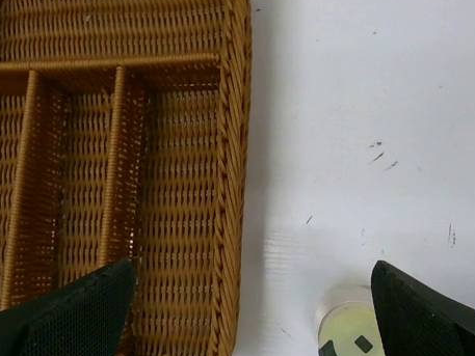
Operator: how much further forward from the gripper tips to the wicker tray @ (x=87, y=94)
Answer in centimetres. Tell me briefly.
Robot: Roughly 26.4 centimetres.
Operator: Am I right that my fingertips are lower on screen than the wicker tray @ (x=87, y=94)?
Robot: Yes.
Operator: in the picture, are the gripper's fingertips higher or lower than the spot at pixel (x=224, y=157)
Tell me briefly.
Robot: The gripper's fingertips are lower in the picture.
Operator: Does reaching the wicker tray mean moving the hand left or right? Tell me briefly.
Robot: Left, judging by the image.
